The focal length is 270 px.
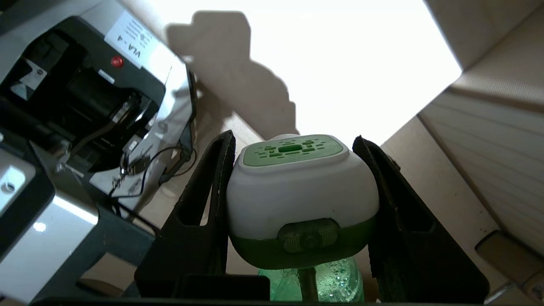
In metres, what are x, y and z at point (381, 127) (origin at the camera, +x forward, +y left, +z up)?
(0.303, -0.122, 0.029)

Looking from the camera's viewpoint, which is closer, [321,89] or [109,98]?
[321,89]

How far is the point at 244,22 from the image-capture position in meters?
0.245

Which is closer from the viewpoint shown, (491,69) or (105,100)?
(491,69)

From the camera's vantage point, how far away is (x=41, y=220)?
313mm

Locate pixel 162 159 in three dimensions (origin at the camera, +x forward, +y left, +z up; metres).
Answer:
(0.771, 0.306, -0.017)

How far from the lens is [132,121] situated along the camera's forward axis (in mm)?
773

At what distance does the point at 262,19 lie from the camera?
246mm

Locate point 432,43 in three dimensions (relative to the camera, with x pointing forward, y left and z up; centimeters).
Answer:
(28.0, -16.8, 11.5)

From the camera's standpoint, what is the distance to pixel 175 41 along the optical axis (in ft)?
0.788

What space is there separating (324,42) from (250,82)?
0.081 metres

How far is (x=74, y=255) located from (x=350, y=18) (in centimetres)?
41.4

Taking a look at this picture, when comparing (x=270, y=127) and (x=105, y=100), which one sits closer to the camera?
(x=270, y=127)

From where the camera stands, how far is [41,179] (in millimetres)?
319

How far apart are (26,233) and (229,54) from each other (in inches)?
12.26

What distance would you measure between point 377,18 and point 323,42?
6.0 centimetres

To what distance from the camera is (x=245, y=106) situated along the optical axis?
0.884 feet

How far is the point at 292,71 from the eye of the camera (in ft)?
0.875

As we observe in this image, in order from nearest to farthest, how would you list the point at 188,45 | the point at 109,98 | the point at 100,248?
the point at 188,45, the point at 100,248, the point at 109,98

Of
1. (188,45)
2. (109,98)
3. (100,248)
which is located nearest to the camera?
(188,45)

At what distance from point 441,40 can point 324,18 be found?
13.0cm

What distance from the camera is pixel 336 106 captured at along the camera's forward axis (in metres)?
0.286

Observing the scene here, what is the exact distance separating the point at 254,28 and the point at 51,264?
0.365m
